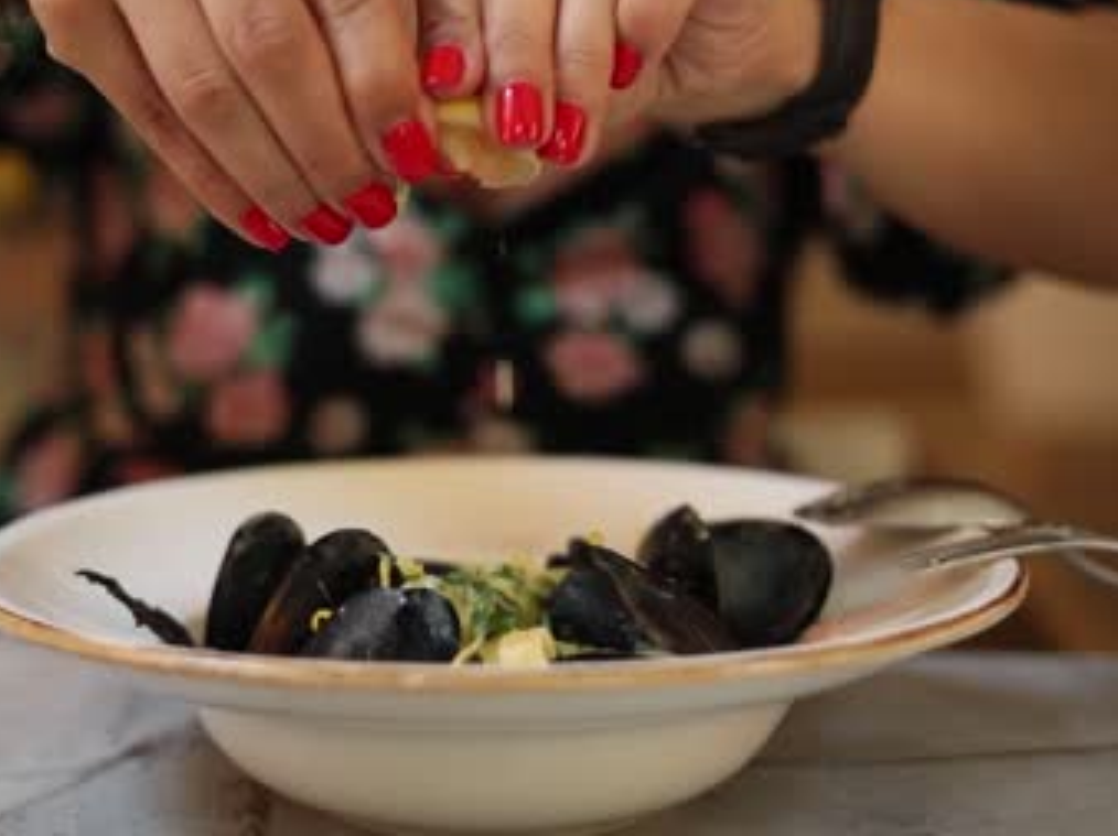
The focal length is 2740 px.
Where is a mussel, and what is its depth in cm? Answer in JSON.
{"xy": [745, 573], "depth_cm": 75.2}
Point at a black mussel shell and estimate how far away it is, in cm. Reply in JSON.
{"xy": [630, 609], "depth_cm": 69.8}
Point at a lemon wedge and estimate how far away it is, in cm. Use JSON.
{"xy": [481, 147], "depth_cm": 75.2}
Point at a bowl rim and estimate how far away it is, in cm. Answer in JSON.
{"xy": [474, 675], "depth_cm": 64.2}
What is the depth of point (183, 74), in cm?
75.4
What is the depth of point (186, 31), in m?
0.748
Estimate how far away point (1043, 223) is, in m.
1.060
